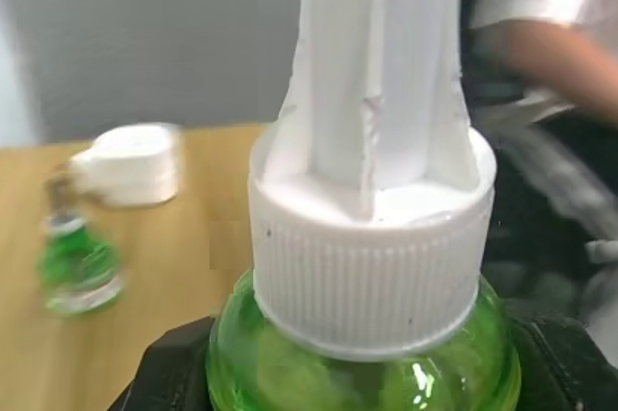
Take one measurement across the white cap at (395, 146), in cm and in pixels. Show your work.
Physical span ≈ 2.5 cm
Endpoints: (255, 146), (489, 146)
Span in the image = 489 − 255 = 234 px
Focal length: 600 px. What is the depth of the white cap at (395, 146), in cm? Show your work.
Distance = focal length × physical span ÷ span in the image = 600 × 2.5 ÷ 234 = 6.4 cm
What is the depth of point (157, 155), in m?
0.448
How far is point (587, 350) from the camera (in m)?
0.074
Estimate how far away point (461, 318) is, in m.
0.068
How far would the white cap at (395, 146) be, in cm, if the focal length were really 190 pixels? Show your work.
Distance = focal length × physical span ÷ span in the image = 190 × 2.5 ÷ 234 = 2.0 cm
